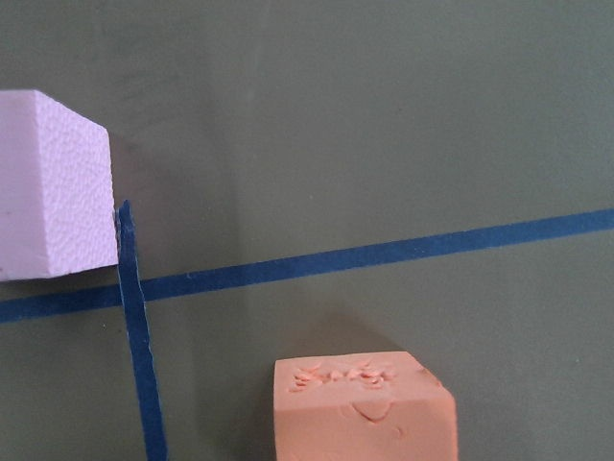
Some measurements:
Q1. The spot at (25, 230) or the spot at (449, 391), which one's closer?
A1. the spot at (25, 230)

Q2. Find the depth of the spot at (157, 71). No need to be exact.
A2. 20 cm

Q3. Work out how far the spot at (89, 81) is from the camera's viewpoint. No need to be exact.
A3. 20 cm

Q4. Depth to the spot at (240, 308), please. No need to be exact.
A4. 21 cm

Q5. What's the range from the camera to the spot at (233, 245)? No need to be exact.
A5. 20 cm

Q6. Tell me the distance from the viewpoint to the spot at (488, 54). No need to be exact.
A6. 21 cm

